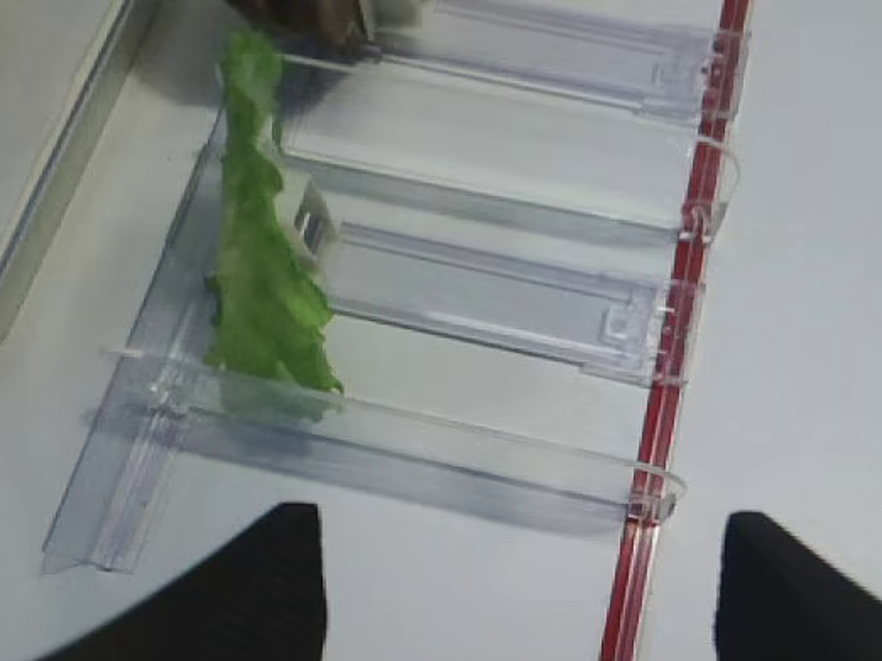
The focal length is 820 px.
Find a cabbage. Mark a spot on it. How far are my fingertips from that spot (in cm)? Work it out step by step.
Where the fingertips would meet: pixel (530, 549), depth ≈ 12.2 cm
Cabbage: pixel (257, 254), depth ≈ 21.9 cm
Forward = object depth − fingertip depth = 21.9 − 12.2 = 9.7 cm
Right of the fingertips ≈ -7.3 cm
Down from the fingertips ≈ -5.8 cm
Straight-line distance = √(forward² + right² + down²) = √(9.7² + (-7.3)² + (-5.8)²) = 13.5 cm
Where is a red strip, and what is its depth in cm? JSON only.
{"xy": [654, 442], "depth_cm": 28.4}
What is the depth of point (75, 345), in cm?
29.1
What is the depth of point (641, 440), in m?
0.28
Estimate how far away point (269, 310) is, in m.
0.23
